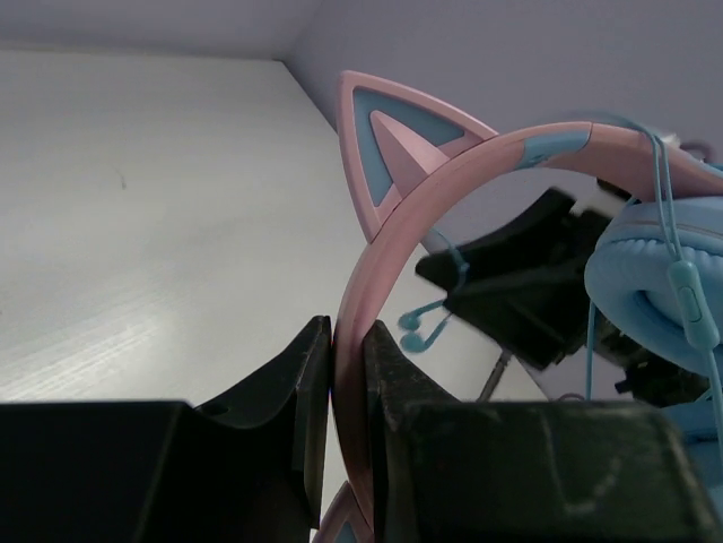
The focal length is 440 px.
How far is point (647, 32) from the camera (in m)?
0.578
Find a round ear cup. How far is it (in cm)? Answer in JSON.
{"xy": [628, 287], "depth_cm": 16.1}
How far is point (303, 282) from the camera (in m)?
0.591
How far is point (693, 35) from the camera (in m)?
0.557
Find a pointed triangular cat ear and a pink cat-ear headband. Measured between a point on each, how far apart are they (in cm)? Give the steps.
Pointed triangular cat ear: at (400, 132), depth ~ 13.6 cm
Pink cat-ear headband: at (415, 153), depth ~ 13.7 cm
Difference in the image plane ~ 0.8 cm
Depth difference = 13.7 - 13.6 = 0.1 cm
Straight-line distance = sqrt(difference in the image plane**2 + depth difference**2) = sqrt(0.8**2 + 0.1**2) = 0.8 cm
